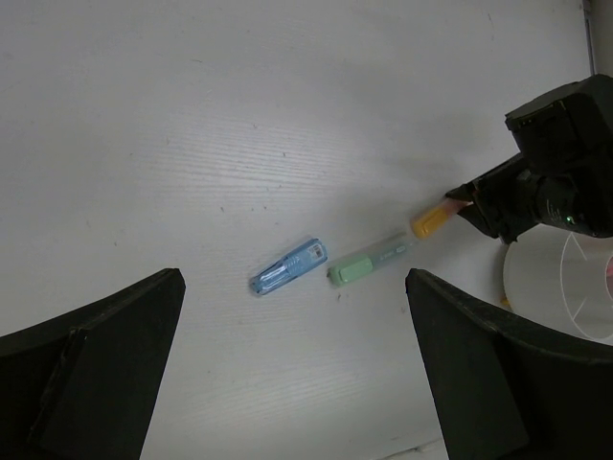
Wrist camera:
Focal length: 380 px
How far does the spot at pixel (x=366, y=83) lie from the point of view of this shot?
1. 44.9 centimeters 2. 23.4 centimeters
1. 44.9 centimeters
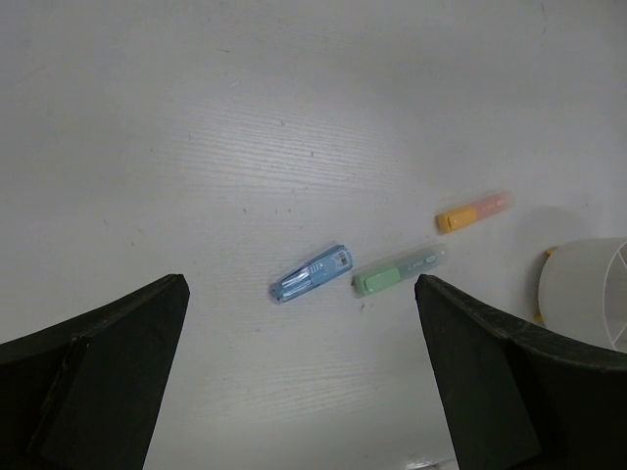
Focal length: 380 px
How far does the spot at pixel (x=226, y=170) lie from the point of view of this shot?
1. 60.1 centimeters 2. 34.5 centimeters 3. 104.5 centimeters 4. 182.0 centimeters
2. 34.5 centimeters
